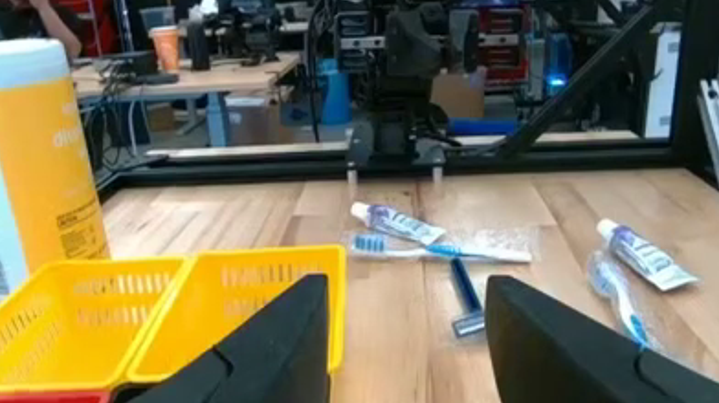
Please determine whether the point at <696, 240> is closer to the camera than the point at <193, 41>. yes
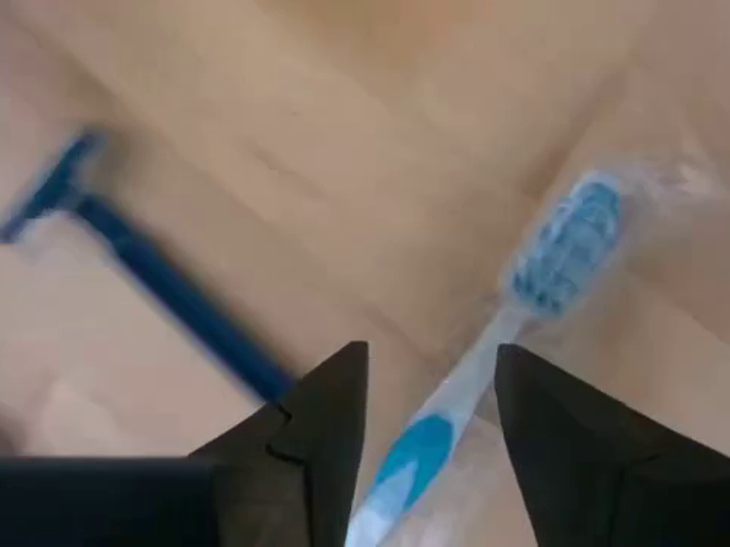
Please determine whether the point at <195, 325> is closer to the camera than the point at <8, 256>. yes
